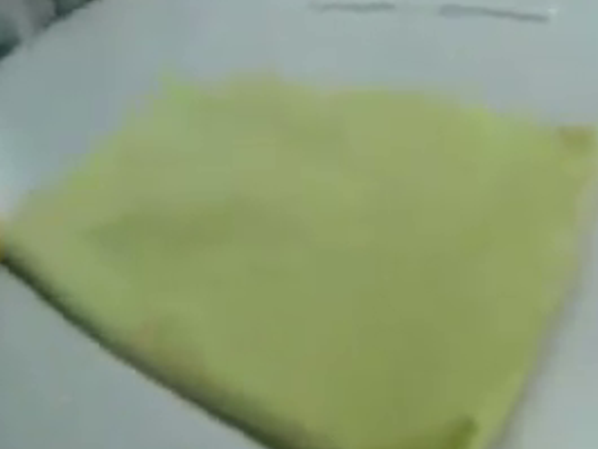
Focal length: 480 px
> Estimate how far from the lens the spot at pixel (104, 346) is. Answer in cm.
Roughly 20.5 centimetres from the viewpoint.
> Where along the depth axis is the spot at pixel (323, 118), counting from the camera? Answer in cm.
Close to 28.8 centimetres.
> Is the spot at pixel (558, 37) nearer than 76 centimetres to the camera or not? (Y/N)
Y
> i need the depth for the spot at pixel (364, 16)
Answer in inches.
I'd estimate 18.0 inches.
